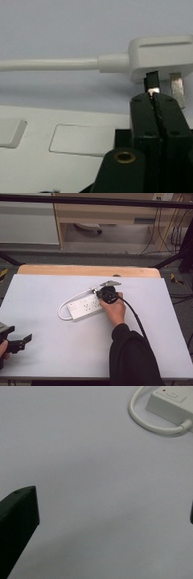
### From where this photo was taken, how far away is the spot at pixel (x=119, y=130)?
About 0.098 m

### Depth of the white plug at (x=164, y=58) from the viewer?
About 0.128 m

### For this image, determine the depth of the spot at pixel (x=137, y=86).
About 0.161 m

